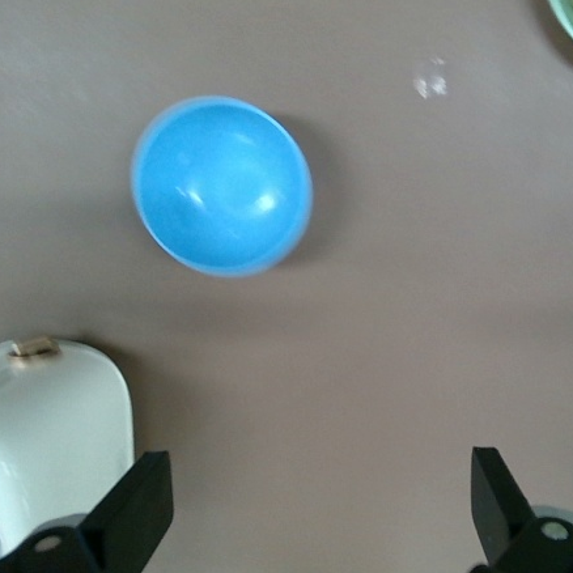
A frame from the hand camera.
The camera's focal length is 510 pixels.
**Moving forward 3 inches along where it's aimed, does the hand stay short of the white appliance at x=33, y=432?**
Yes

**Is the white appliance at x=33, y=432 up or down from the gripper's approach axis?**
Shift down.

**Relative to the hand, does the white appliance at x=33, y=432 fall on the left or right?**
Should be left.

